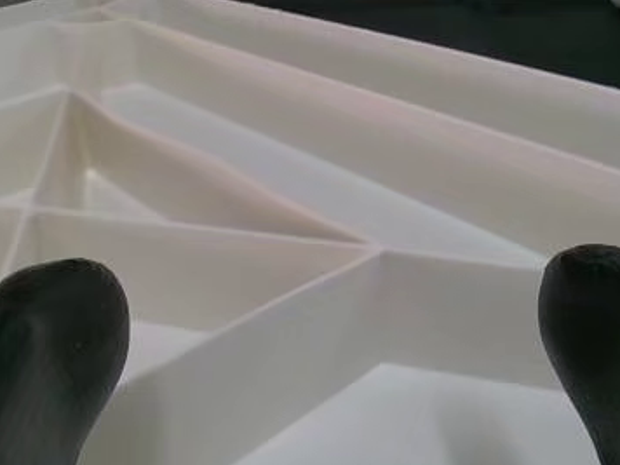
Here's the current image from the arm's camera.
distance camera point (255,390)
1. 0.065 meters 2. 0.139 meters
2.
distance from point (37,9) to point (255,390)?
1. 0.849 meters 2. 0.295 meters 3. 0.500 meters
2.
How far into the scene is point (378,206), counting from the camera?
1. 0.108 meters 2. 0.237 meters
2.
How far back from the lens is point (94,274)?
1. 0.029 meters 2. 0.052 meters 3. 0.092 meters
3.
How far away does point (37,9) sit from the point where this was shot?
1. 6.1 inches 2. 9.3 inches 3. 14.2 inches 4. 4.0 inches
3.
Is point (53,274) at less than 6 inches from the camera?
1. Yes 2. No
1.
